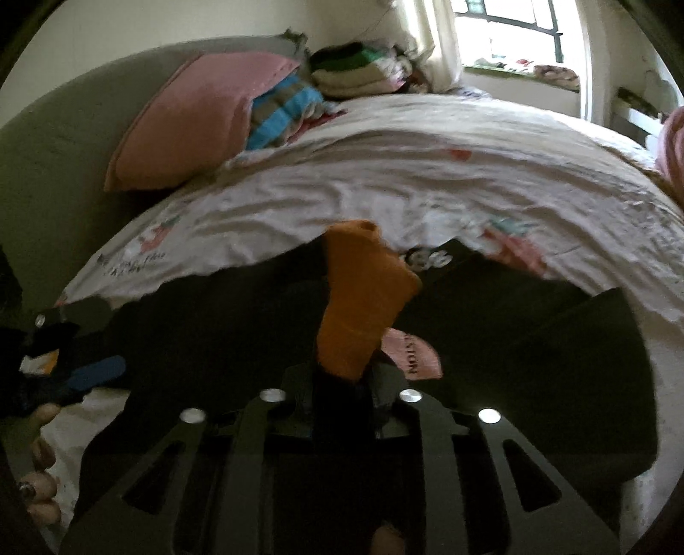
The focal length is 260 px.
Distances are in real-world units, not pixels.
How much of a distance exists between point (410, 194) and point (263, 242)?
20.8 cm

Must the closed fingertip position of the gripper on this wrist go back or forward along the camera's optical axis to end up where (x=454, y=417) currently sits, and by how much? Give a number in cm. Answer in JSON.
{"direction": "back", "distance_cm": 5.9}

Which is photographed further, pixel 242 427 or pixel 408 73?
pixel 408 73

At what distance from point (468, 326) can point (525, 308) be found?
0.055 m

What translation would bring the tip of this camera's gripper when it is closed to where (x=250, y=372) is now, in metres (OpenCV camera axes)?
(-0.065, 0.029, 0.044)

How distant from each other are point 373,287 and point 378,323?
0.012 m

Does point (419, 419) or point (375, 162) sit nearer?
point (419, 419)

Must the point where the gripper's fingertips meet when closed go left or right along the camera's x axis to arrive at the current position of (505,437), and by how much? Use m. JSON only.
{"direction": "right", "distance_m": 0.045}

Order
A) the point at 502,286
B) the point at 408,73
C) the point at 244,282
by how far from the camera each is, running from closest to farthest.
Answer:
the point at 502,286
the point at 244,282
the point at 408,73

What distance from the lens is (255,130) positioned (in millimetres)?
525

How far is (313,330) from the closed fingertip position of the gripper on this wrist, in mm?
72

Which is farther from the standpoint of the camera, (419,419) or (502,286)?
(502,286)

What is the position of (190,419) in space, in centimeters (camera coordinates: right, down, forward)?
(-4.5, 4.2, 6.2)

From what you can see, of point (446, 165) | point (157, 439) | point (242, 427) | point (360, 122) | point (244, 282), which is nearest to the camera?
point (242, 427)

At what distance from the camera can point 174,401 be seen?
15.7cm

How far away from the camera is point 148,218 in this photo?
46.6 centimetres

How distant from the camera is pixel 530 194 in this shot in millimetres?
283

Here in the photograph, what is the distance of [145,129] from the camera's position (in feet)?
1.555

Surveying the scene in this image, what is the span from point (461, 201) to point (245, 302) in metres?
0.289

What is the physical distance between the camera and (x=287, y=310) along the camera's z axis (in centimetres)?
22.0

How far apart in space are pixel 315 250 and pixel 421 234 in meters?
0.119

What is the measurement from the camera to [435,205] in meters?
0.314

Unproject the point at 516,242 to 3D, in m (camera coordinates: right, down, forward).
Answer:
(0.191, -0.042, 0.235)

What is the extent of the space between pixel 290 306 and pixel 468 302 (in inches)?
5.85

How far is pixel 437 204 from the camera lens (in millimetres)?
316

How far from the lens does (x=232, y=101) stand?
47.9cm

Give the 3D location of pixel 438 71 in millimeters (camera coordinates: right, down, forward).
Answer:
(834, -1766, 1566)
